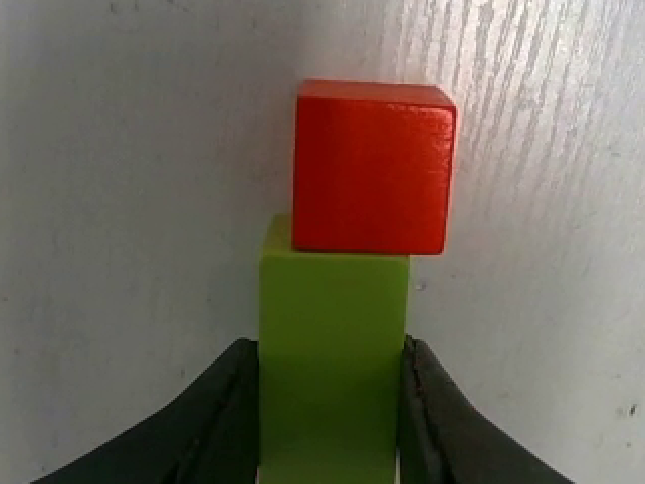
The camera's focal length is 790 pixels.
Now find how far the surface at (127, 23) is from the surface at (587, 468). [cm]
13.0 centimetres
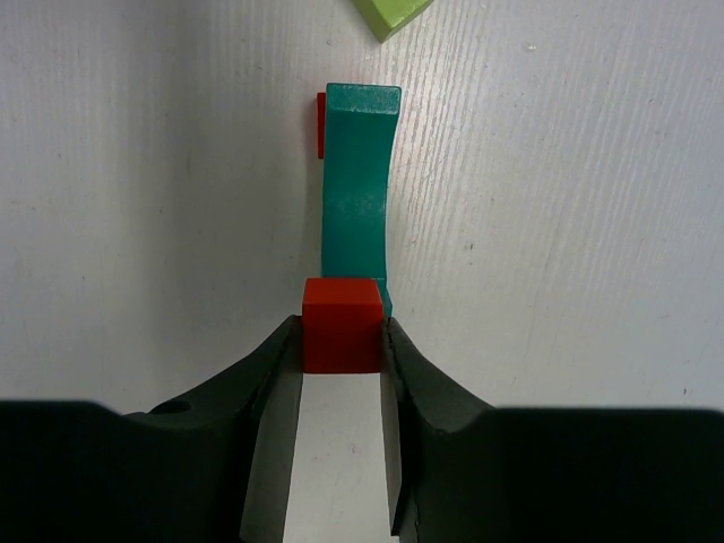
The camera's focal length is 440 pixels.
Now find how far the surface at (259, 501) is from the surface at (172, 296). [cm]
15.5 centimetres
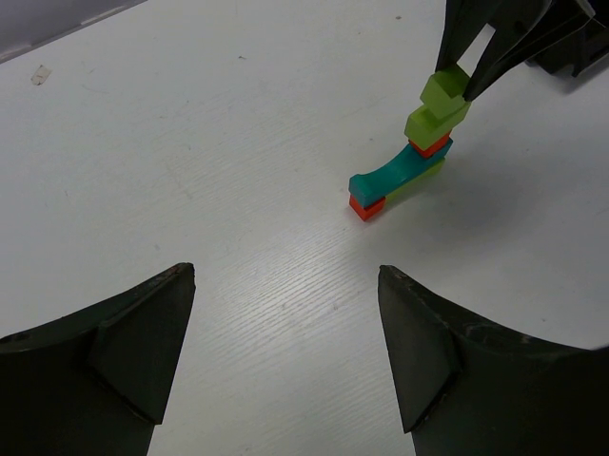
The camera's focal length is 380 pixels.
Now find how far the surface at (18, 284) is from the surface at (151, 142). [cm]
20.4 centimetres
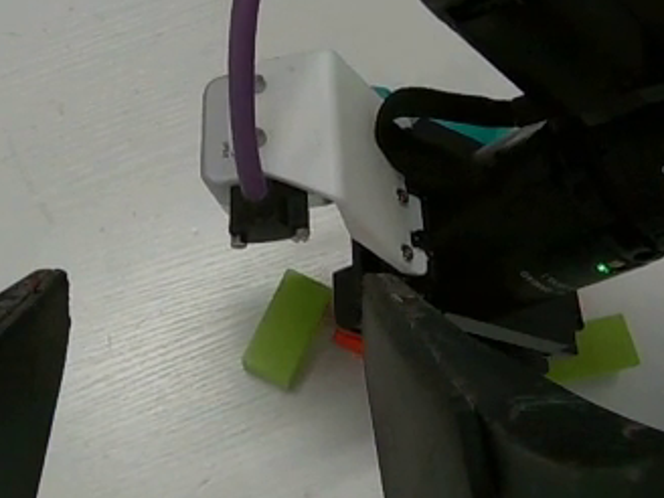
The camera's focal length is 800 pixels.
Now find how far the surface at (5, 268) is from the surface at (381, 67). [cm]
23.2 centimetres
